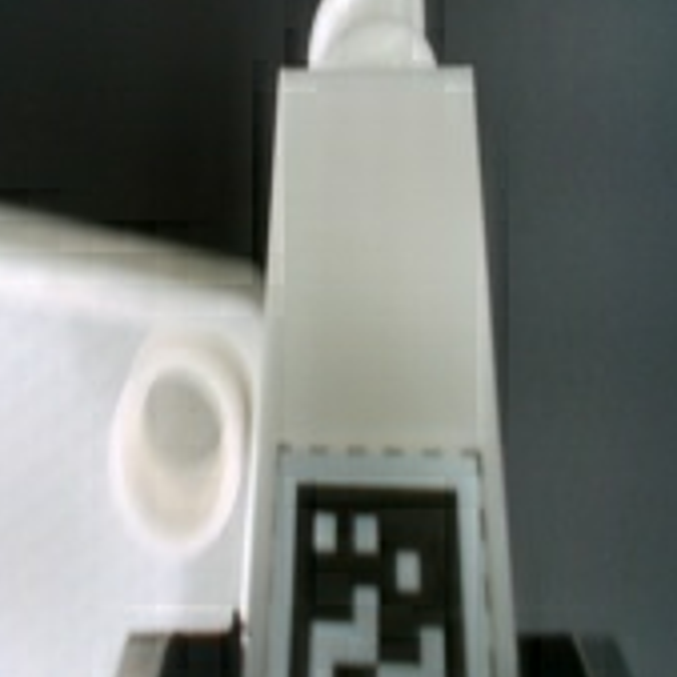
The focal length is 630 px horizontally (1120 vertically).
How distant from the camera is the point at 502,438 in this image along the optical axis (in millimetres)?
204

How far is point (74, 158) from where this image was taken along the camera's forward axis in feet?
0.579

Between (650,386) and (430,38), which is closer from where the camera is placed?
(430,38)

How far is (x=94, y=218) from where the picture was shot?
179mm

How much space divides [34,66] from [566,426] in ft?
0.560

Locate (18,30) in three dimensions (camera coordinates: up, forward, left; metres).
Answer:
(0.047, 0.170, 0.087)

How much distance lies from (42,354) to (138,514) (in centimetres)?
4.0

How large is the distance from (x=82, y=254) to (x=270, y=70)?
60mm

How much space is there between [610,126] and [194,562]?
14.8 cm

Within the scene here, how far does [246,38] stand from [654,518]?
6.25 inches

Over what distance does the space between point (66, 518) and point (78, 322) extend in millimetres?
34

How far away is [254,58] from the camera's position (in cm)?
18.0

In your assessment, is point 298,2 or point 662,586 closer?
point 298,2

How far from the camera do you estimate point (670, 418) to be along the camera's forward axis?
0.690 ft

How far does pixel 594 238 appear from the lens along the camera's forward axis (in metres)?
0.200

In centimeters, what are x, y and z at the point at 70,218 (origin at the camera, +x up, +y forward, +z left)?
(1.9, 17.8, 7.6)

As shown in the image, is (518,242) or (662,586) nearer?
(518,242)

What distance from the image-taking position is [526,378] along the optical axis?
0.202 m

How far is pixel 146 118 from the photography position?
0.178 metres

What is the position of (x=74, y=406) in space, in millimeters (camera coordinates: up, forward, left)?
(-11, 183, 77)

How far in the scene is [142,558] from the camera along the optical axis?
192 mm
